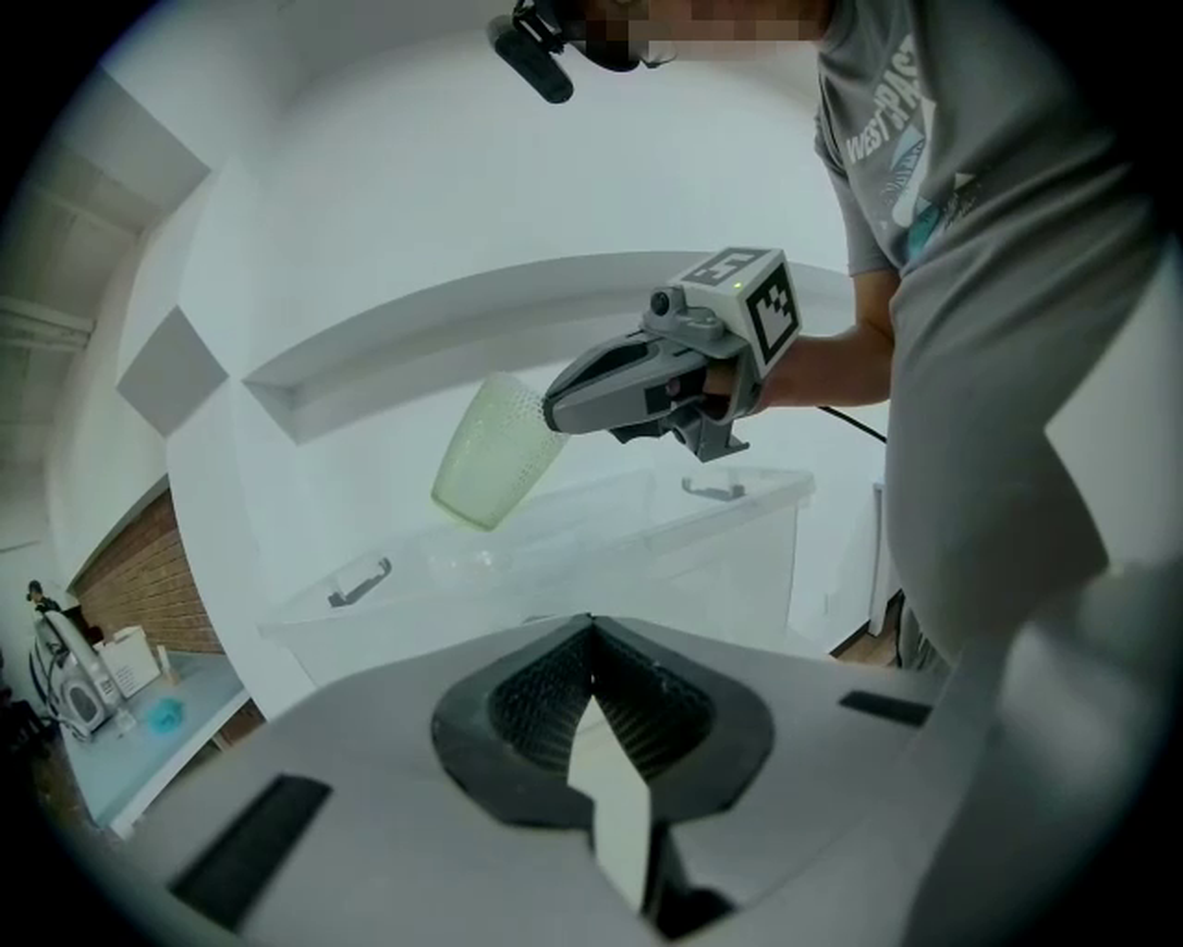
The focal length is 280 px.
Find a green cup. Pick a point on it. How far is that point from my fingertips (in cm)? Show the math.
Where the fingertips would meet: pixel (610, 603), depth ≈ 11.0 cm
Green cup: pixel (494, 455), depth ≈ 18.5 cm
Forward = object depth − fingertip depth = 18.5 − 11.0 = 7.5 cm
Right of the fingertips ≈ -7.4 cm
Down from the fingertips ≈ -6.7 cm
Total distance = √(forward² + right² + down²) = √(7.5² + (-7.4)² + (-6.7)²) = 12.5 cm
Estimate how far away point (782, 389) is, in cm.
20.8
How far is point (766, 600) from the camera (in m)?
0.27
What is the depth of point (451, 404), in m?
0.58
